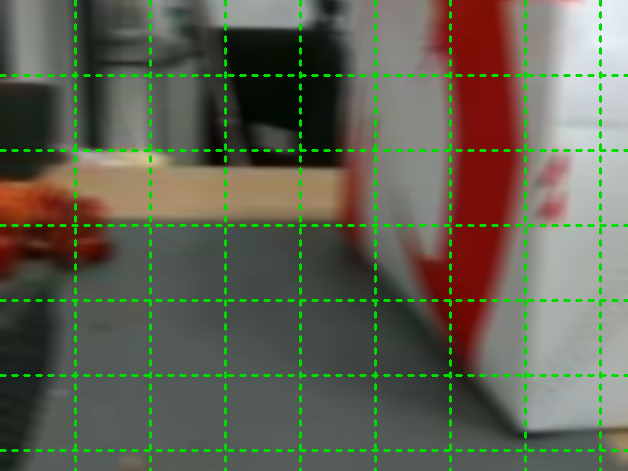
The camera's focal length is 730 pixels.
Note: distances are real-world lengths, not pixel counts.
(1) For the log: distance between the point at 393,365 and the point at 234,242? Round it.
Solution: roughly 22 cm
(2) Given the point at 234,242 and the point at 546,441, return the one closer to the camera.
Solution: the point at 546,441
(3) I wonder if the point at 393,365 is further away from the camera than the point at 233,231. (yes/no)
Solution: no
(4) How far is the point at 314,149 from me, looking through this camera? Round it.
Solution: roughly 247 cm
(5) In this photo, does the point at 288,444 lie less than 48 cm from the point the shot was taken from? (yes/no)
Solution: yes
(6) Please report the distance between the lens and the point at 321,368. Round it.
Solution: roughly 35 cm
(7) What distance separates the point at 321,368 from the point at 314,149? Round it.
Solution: roughly 214 cm
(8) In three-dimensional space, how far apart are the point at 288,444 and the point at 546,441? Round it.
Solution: roughly 10 cm
